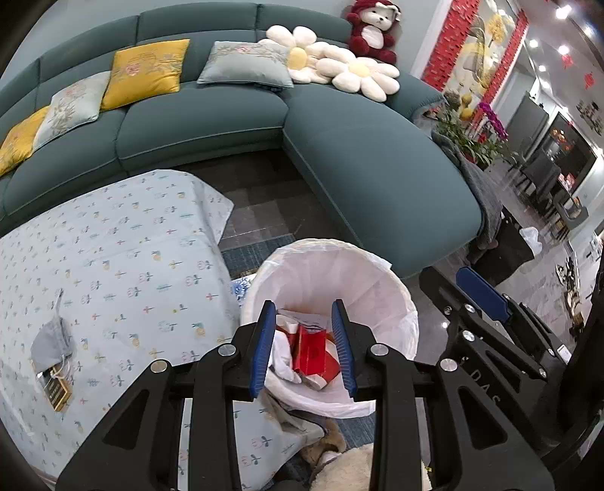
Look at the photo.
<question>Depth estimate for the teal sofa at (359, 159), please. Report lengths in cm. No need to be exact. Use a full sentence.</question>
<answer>The teal sofa at (359, 159) lies at roughly 64 cm from the camera.</answer>
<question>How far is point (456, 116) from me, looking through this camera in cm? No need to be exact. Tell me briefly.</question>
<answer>In camera coordinates, point (456, 116) has a depth of 127 cm.</answer>
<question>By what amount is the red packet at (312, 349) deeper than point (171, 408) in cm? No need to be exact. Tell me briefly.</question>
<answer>Depth-wise, the red packet at (312, 349) exceeds point (171, 408) by 35 cm.</answer>
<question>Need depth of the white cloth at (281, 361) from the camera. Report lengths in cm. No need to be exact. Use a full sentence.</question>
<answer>The range from the camera to the white cloth at (281, 361) is 37 cm.</answer>
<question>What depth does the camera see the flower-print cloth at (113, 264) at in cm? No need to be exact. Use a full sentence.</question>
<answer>The camera depth at the flower-print cloth at (113, 264) is 28 cm.</answer>
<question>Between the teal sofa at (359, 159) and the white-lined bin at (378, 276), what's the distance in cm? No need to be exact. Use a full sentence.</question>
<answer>The segment joining the teal sofa at (359, 159) and the white-lined bin at (378, 276) has a length of 42 cm.</answer>
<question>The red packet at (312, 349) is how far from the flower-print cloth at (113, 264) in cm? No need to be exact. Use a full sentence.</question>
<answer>The 3D distance between the flower-print cloth at (113, 264) and the red packet at (312, 349) comes to 38 cm.</answer>
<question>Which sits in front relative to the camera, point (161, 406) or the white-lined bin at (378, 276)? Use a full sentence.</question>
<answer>When point (161, 406) and the white-lined bin at (378, 276) are compared by distance to the camera, the closer is point (161, 406).</answer>
